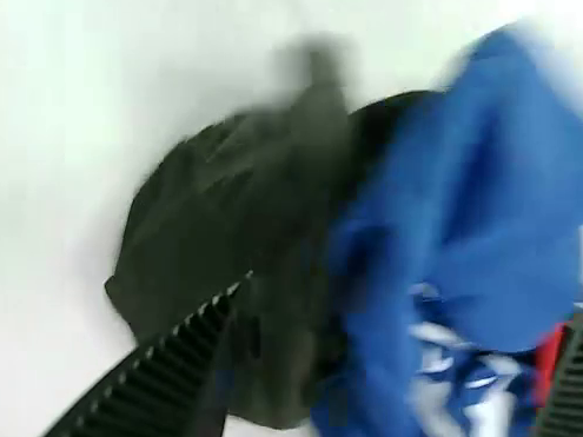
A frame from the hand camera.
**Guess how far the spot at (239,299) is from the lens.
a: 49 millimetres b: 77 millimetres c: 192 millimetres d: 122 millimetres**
d: 122 millimetres

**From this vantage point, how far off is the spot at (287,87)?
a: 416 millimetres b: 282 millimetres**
b: 282 millimetres

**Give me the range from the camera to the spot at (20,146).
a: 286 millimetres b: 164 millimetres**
a: 286 millimetres

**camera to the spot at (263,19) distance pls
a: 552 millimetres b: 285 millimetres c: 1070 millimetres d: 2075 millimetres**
b: 285 millimetres

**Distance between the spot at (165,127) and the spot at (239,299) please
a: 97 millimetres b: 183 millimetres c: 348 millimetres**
b: 183 millimetres

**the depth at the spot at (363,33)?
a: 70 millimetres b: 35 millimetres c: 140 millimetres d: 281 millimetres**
d: 281 millimetres

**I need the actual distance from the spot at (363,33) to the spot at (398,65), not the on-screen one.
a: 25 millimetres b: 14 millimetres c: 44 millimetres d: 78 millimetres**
a: 25 millimetres

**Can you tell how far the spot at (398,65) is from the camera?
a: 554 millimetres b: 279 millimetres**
b: 279 millimetres

